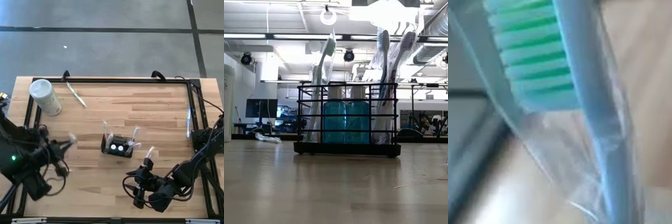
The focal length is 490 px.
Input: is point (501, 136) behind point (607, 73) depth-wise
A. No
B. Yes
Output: B
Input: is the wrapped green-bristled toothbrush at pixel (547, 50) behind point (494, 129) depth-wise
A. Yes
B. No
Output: B
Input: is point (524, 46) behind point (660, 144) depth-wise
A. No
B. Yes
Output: A
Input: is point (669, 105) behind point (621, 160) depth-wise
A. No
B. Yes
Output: B
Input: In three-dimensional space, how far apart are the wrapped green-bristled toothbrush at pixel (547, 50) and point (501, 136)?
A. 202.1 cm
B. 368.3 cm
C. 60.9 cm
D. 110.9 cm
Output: C
